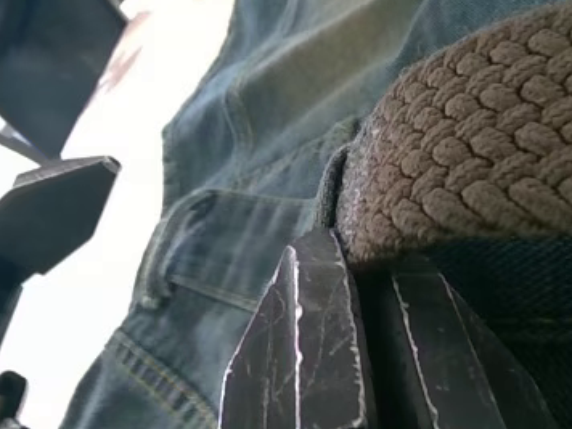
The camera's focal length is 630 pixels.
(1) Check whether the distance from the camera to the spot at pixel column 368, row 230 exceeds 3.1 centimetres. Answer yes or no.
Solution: Yes.
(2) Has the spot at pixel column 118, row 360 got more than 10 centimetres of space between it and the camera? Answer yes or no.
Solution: Yes.
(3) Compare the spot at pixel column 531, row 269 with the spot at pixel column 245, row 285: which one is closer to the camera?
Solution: The spot at pixel column 531, row 269.
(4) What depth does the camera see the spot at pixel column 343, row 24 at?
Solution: Around 26.2 centimetres.
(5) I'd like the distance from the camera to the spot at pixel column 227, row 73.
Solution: Around 37.9 centimetres.
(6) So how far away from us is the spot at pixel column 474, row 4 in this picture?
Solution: Around 18.2 centimetres.
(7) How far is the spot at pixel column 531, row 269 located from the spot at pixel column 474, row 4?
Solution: Around 11.4 centimetres.
